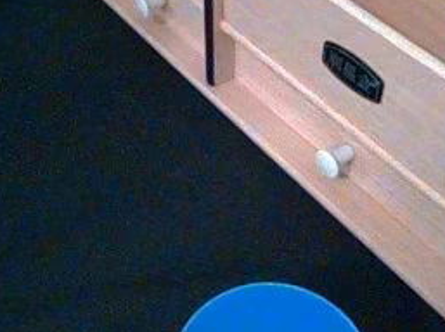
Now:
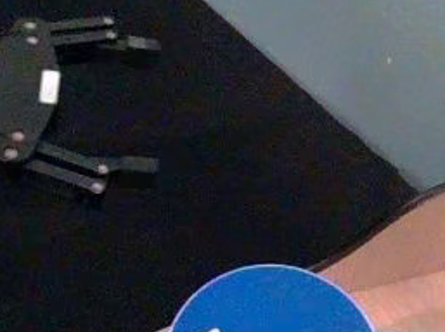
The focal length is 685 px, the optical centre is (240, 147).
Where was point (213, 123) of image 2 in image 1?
out of view
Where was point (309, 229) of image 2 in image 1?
out of view
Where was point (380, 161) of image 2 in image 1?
out of view
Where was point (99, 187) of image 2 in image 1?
out of view
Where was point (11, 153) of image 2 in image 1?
out of view
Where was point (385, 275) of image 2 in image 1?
out of view
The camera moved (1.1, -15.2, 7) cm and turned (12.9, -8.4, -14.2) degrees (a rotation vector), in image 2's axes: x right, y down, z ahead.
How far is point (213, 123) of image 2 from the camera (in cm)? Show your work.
Same point in image 1: out of view, so can't triangulate
Depth ≈ 57.8 cm
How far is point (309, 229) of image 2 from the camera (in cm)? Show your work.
Same point in image 1: out of view, so can't triangulate
Depth ≈ 48.3 cm
